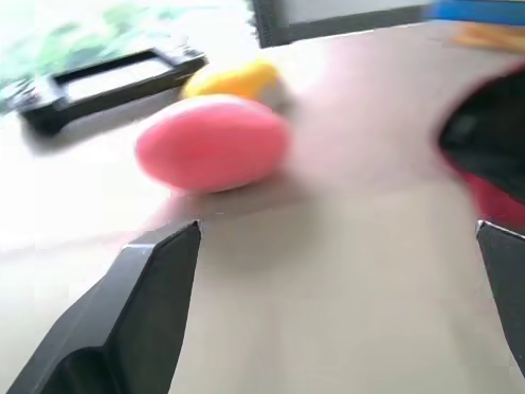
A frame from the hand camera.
In this picture, how far from the camera is the pink rounded toy near x=213, y=143? Tell me briefly. The pink rounded toy near x=213, y=143 has a depth from the camera of 24.5cm.
What's the pink rounded toy near x=213, y=143's width? Tell me briefly. The span of the pink rounded toy near x=213, y=143 from edge to edge is 5.8cm.
Please, the length of the pink rounded toy near x=213, y=143? Tell me briefly. The actual length of the pink rounded toy near x=213, y=143 is close to 9.7cm.
